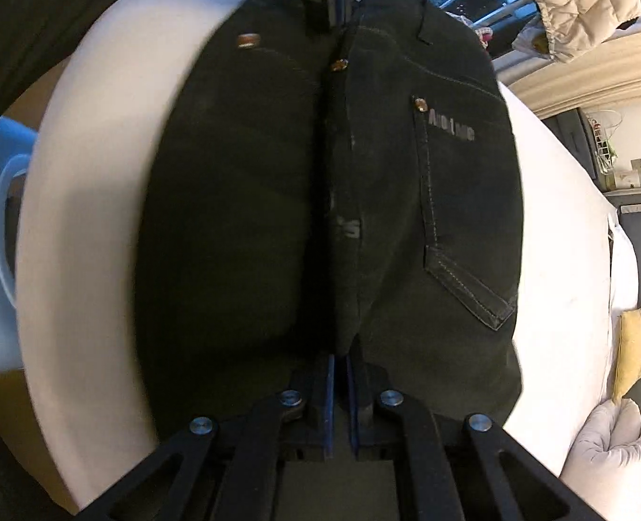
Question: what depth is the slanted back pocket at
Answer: 0.183 meters.

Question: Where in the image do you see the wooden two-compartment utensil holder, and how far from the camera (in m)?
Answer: No wooden two-compartment utensil holder visible.

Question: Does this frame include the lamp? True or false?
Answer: False.

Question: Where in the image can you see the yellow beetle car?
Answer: Not in this picture.

